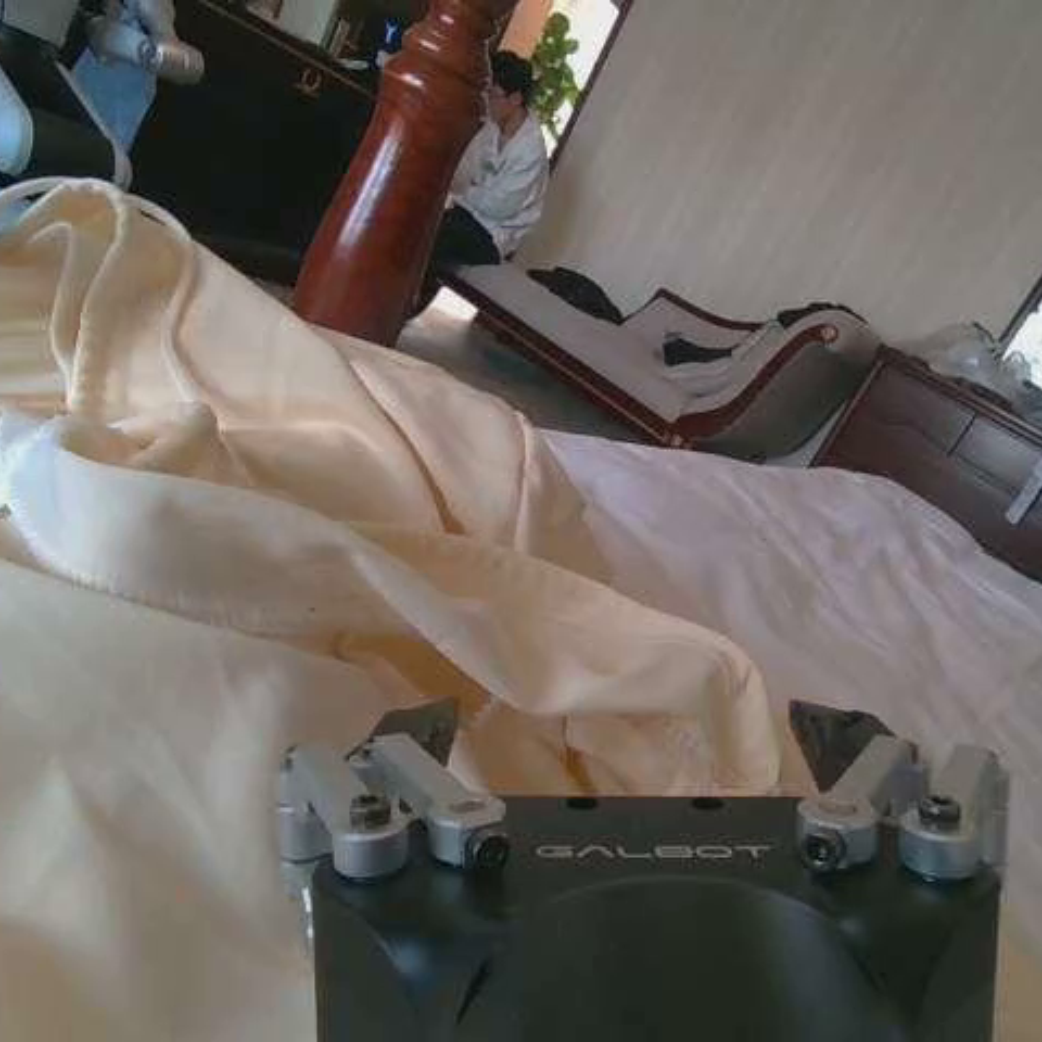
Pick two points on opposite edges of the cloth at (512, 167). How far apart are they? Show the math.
Actual span ≈ 45.9 cm
Opposite edges: (478, 220), (539, 128)
Span in pixels = sqrt((539 - 478)^2 + (220 - 128)^2) = 110 px
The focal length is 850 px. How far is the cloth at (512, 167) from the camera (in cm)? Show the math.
Distance = focal length * actual span / span in pixels = 850 * 45.9 / 110 = 354.7 cm
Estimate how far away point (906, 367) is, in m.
2.926
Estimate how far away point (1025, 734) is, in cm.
63.0
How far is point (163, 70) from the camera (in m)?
2.021
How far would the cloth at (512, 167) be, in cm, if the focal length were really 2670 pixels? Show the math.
Distance = focal length * actual span / span in pixels = 2670 * 45.9 / 110 = 1114.1 cm
